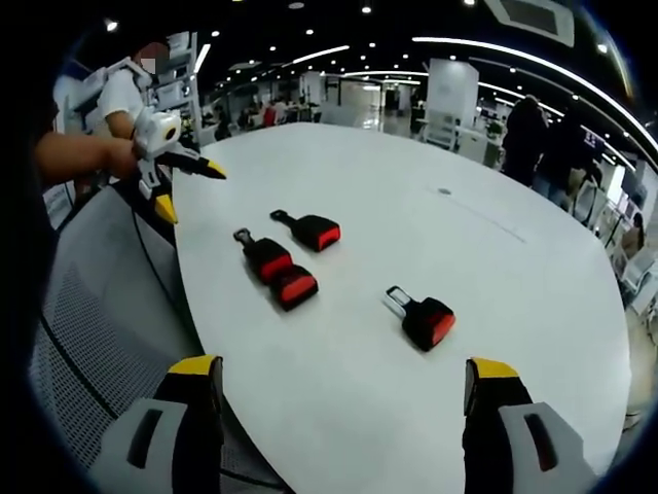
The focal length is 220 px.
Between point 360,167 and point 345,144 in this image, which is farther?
point 345,144

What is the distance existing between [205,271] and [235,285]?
75 mm

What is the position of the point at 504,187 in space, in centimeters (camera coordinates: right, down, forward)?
(66.3, -26.5, 64.0)

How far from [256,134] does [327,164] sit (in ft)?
3.467

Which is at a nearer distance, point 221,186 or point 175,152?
point 175,152

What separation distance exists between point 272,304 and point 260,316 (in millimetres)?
24

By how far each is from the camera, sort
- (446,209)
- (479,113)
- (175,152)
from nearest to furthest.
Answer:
(175,152) < (446,209) < (479,113)

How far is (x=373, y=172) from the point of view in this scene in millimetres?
632

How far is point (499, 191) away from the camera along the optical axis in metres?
0.598

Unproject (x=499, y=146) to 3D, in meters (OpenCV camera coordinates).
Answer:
(2.284, -1.516, 2.130)

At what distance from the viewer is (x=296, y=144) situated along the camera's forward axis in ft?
3.185

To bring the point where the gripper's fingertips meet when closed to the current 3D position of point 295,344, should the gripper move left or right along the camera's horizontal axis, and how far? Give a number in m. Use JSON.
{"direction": "left", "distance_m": 0.049}

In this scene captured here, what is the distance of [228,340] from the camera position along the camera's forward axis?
226 mm

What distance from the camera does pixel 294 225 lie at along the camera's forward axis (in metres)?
0.361

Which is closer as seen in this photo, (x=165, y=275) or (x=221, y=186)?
(x=165, y=275)

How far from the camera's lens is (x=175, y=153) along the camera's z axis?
0.271 metres

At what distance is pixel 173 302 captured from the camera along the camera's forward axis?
0.903 ft

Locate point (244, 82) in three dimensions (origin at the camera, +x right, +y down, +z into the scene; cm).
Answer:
(-237.4, -448.3, 399.2)

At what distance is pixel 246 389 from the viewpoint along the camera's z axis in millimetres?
183

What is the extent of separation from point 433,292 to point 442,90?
514.5 cm

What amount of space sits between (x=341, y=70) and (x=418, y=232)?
5979mm

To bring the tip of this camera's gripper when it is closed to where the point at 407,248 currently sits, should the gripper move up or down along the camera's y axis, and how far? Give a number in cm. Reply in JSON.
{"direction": "up", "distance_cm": 7.3}

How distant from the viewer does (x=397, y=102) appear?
4174 mm

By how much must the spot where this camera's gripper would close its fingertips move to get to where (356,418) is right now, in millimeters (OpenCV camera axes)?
(16, 93, 40)

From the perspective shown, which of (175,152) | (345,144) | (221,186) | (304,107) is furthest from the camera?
(304,107)

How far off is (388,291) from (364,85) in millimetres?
5687

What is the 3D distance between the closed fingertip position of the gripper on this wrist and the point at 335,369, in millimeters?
98
